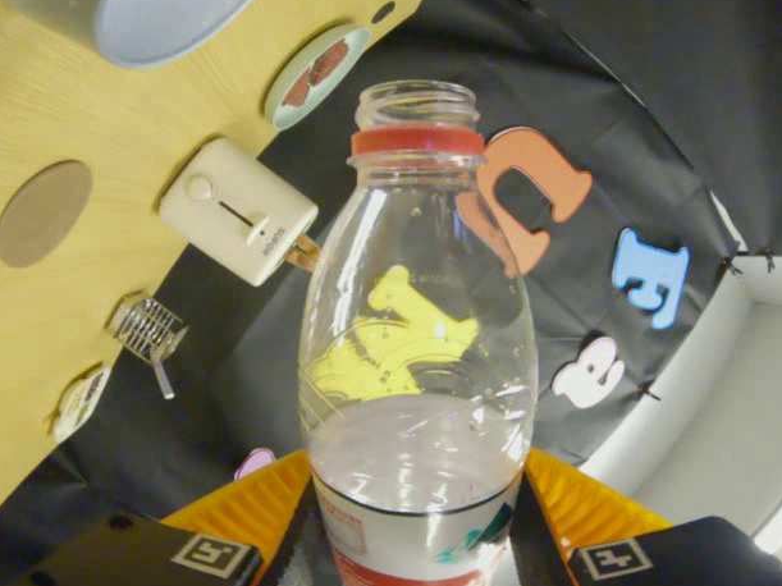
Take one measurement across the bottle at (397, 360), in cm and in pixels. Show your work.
Actual size ≈ 5.8 cm
Edges: (298, 363), (535, 356)
Size in the image = √((535 - 298)² + (363 - 356)²) = 237 px
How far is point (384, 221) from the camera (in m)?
0.093
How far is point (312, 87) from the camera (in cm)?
54.7
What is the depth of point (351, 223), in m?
0.097
